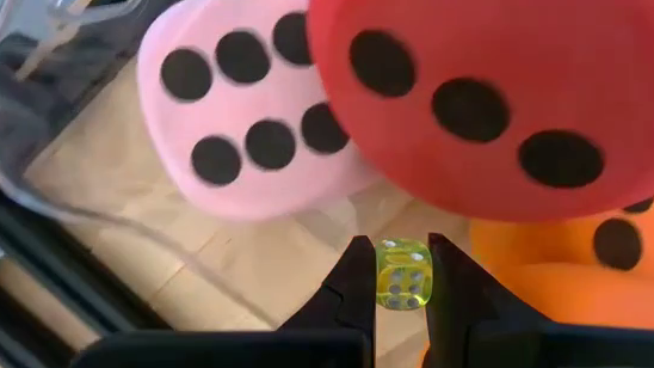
Q1. Depth-wise, how much farther is the spot at pixel [267, 31] than the spot at pixel [435, 306]?
A1. My estimate is 6.4 cm.

Q2. Depth-wise, how much farther is the spot at pixel [260, 289] than the spot at pixel [437, 197]?
A2. My estimate is 13.4 cm.

Q3. Depth-wise, how much farther is the spot at pixel [235, 249] than the spot at pixel [492, 207]?
A3. My estimate is 14.0 cm.

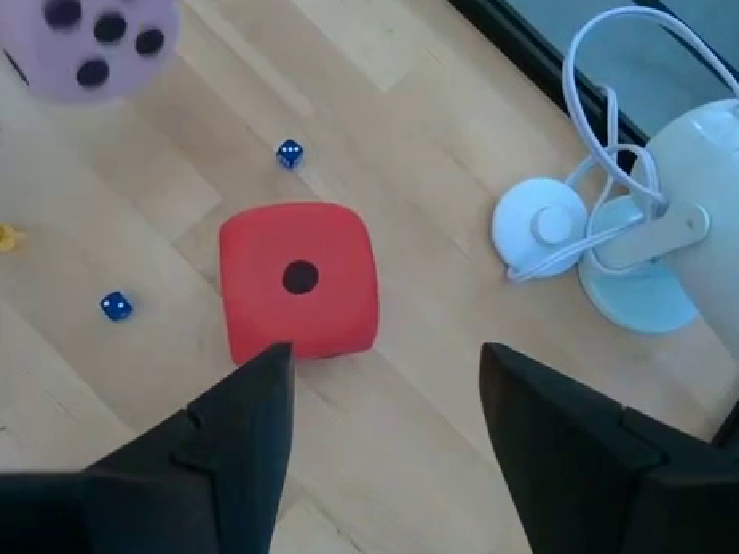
Q4. Depth-wise, how much farther is the spot at pixel [398, 328] than the red die @ [299, 286]?
A4. My estimate is 9.2 cm.

Q5. Depth-wise, how much farther is the spot at pixel [624, 107] than the spot at pixel [72, 329]?
A5. My estimate is 10.0 cm.

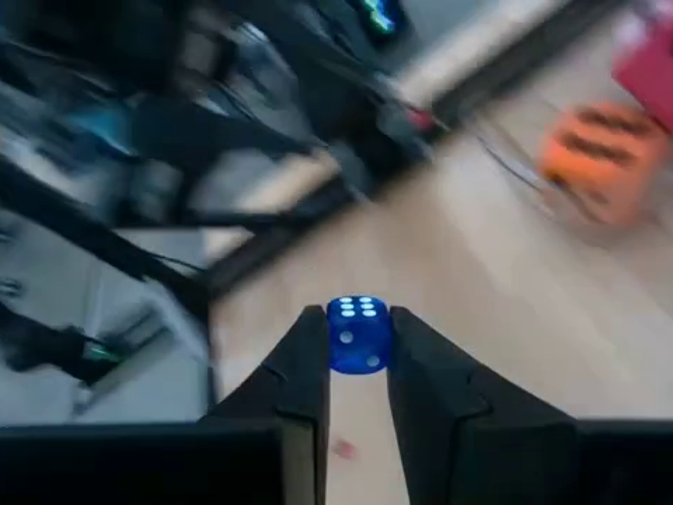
Q6. Depth-wise, how much farther is the spot at pixel [138, 110] than the tiny blue die @ [358, 337]?
A6. My estimate is 9.5 cm.

